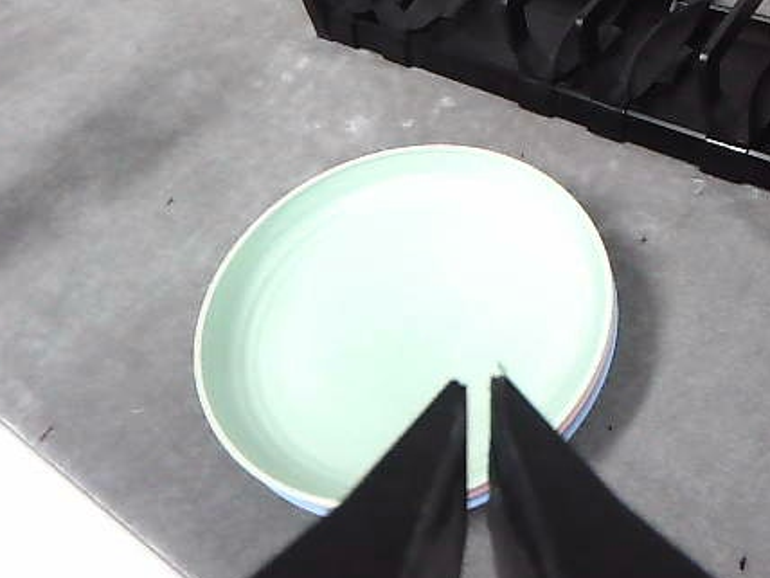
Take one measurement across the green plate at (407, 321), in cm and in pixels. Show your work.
Real size ≈ 20.3 cm
Opposite edges: (195, 338), (617, 318)
Size in the image = √((617 - 195)² + (338 - 318)²) = 422 px
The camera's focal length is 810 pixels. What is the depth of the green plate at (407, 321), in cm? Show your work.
Distance from the camera = focal length · real size / size in the image = 810 · 20.3 / 422 = 39.0 cm
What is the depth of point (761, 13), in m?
0.496
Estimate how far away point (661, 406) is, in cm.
36.9
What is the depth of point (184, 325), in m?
0.455
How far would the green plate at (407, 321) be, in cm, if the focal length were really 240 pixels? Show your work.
Distance from the camera = focal length · real size / size in the image = 240 · 20.3 / 422 = 11.5 cm
